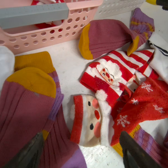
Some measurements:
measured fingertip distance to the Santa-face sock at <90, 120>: 0.059 m.
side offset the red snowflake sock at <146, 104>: Right by 0.112 m.
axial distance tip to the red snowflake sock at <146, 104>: 0.062 m.
